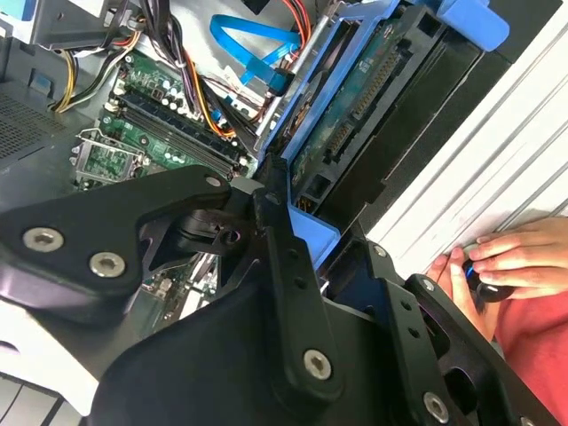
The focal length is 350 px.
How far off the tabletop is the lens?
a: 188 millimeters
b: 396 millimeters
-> b
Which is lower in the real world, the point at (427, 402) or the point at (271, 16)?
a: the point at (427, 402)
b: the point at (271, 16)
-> b
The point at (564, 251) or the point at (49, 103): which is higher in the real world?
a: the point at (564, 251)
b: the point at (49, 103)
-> a
